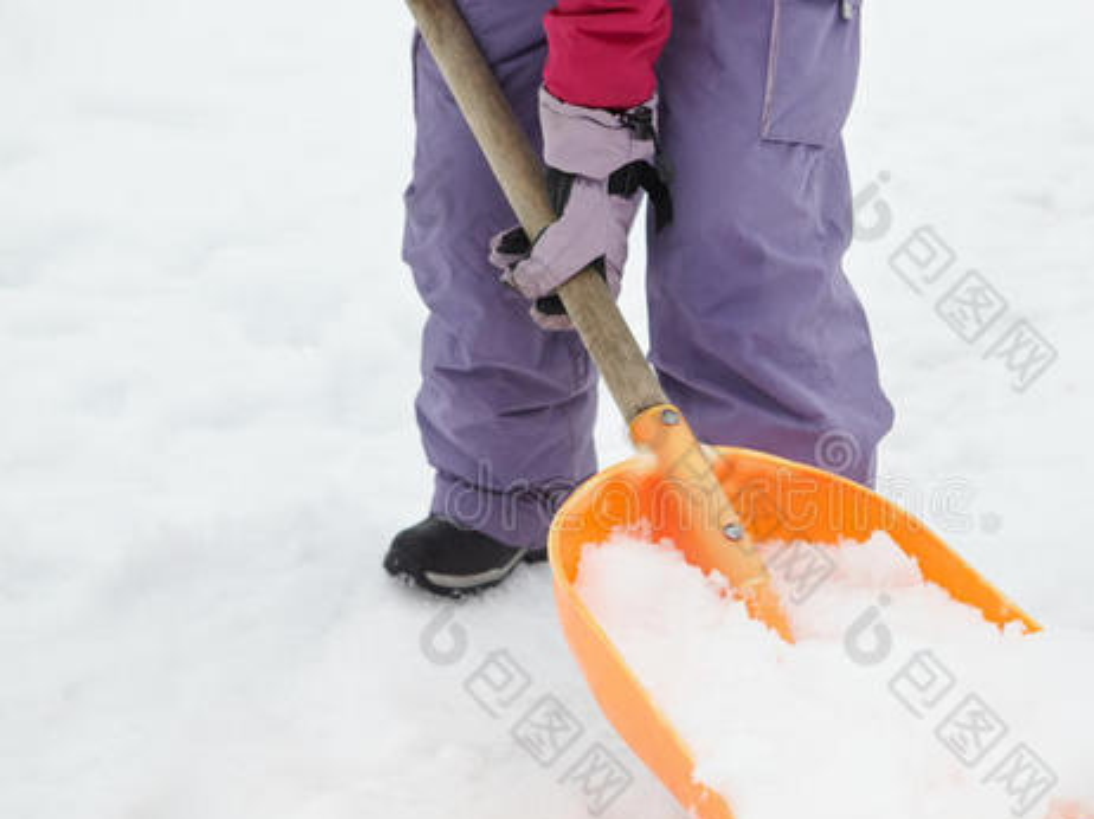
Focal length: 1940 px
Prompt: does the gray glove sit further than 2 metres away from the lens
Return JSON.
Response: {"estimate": false}

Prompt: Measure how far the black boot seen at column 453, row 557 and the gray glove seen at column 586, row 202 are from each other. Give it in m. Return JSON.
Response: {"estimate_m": 0.3}

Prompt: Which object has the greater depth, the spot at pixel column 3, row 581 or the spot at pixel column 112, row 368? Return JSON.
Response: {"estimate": "spot at pixel column 112, row 368"}

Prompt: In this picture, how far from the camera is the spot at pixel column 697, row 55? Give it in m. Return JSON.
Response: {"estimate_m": 1.2}

